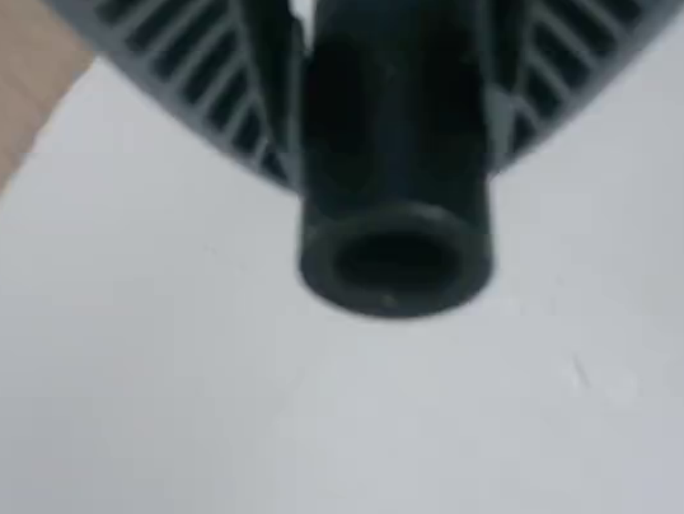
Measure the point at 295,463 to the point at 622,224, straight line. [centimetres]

Approximately 21 centimetres

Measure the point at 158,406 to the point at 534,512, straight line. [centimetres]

Approximately 21 centimetres

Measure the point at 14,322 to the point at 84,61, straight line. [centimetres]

Approximately 12 centimetres

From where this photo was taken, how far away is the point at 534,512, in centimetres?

Approximately 31 centimetres

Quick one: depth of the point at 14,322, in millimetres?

Approximately 247 millimetres

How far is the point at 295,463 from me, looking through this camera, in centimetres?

Approximately 28 centimetres

